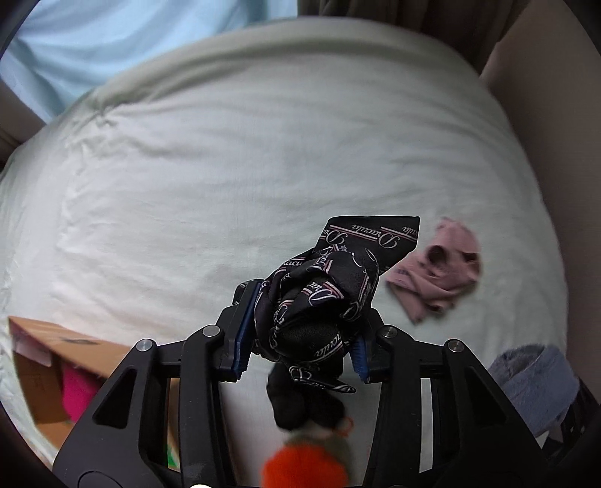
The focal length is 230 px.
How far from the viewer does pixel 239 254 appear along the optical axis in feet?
0.611

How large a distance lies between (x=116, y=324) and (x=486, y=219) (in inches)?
15.91

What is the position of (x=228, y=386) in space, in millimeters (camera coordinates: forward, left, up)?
(153, 58, -127)

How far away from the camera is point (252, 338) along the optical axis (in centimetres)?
8.8

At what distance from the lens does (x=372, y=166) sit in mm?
211

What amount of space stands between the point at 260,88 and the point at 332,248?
0.247 meters

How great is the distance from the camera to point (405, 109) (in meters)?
0.235

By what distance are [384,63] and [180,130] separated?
0.301 m

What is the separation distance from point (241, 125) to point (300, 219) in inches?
5.04

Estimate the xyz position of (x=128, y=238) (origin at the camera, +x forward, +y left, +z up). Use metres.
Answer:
(0.193, 0.179, -0.006)

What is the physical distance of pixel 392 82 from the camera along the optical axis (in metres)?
0.248

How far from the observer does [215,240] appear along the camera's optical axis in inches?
7.49

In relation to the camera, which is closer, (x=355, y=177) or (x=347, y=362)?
(x=347, y=362)

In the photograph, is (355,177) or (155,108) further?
(155,108)

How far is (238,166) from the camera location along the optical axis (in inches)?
8.37

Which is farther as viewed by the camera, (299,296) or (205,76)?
(205,76)

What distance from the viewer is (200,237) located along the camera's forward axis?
0.191 meters

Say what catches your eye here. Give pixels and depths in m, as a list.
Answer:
- bunched black logo-printed scarf (323, 297): 0.078 m
- pale green bed (225, 169): 0.212 m
